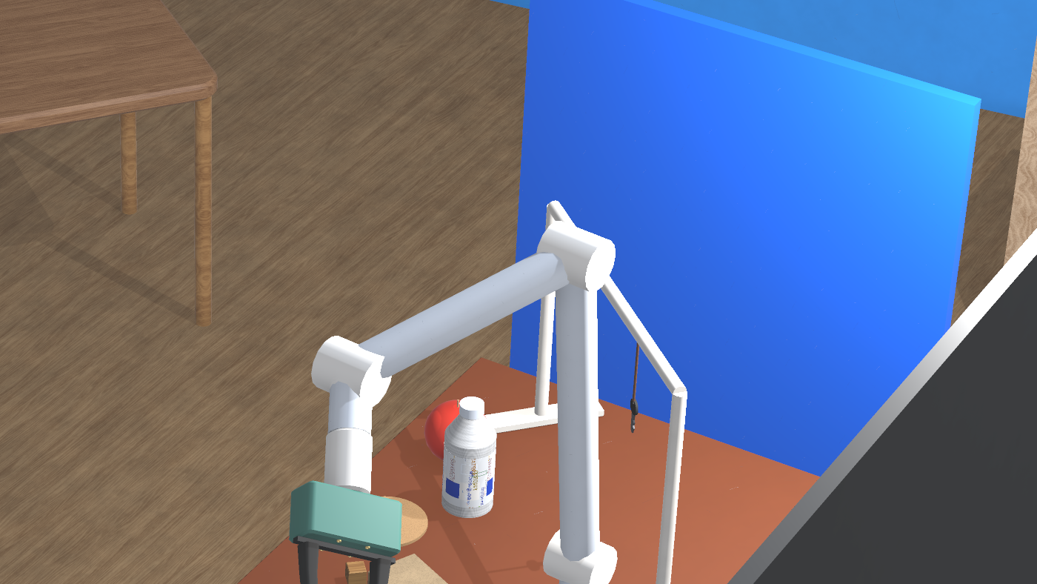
the surface at column 667, row 560 depth from viewpoint (metres) ... 4.02
the cube at column 355, row 573 camera distance (metres) ... 4.08
the bottle at column 469, row 462 camera depth (metres) ... 4.18
camera depth of the surface at column 635, row 294 (metres) ... 4.48
camera distance the surface at column 1007, row 18 minus the surface at column 364, row 525 (metres) ... 2.88
depth to the surface at column 982, row 44 (metres) ... 6.45
further back: the surface at column 161, row 360 or the surface at column 454, row 410 ... surface at column 161, row 360
